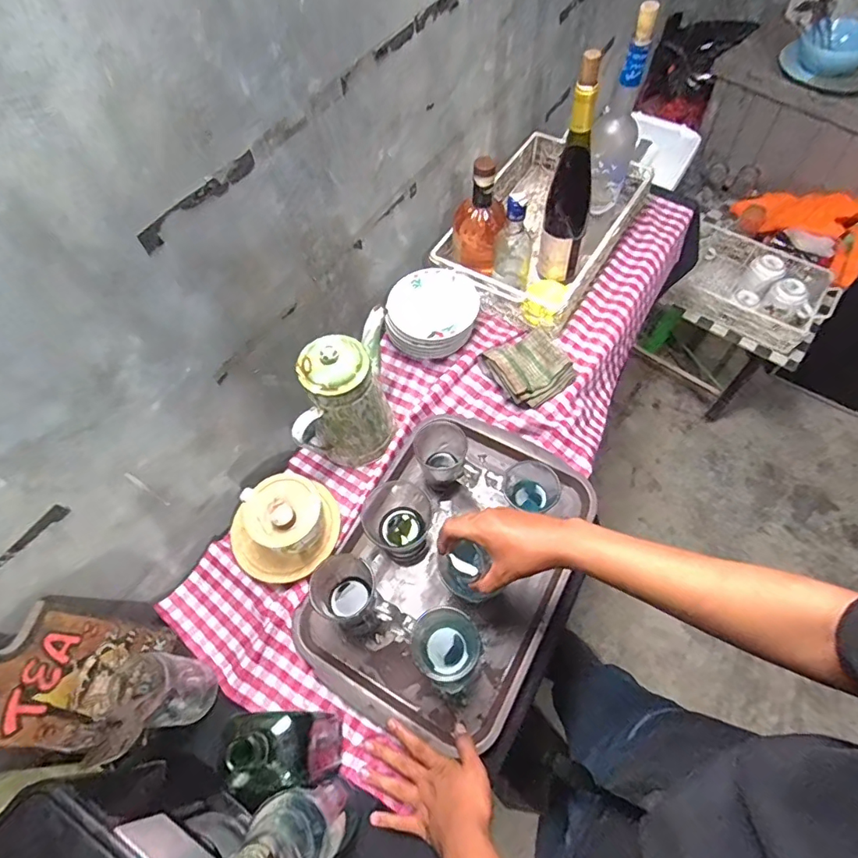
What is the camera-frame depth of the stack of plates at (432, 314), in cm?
84.7
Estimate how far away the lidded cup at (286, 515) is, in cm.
68.5
